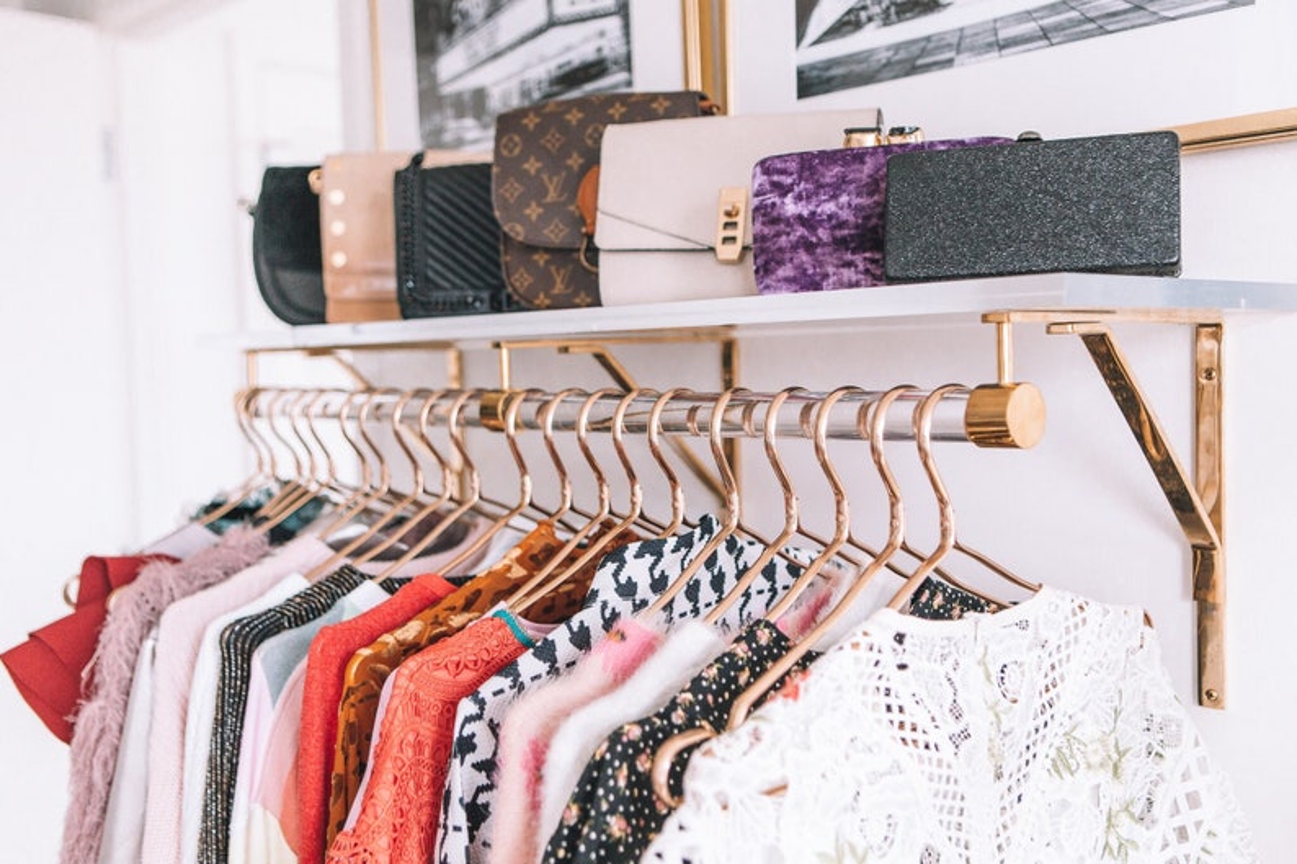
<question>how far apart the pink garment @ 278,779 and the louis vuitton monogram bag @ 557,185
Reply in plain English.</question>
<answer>A straight line from the pink garment @ 278,779 to the louis vuitton monogram bag @ 557,185 would be 58 centimetres long.</answer>
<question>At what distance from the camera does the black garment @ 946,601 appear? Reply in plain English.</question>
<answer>The depth of the black garment @ 946,601 is 126 centimetres.</answer>
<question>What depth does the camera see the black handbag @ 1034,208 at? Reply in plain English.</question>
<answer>The range from the camera to the black handbag @ 1034,208 is 117 centimetres.</answer>
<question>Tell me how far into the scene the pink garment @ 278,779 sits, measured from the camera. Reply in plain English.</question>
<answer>Measured from the camera, the pink garment @ 278,779 is 136 centimetres away.</answer>
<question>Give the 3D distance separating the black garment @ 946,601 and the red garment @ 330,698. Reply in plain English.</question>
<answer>A straight line from the black garment @ 946,601 to the red garment @ 330,698 would be 46 centimetres long.</answer>
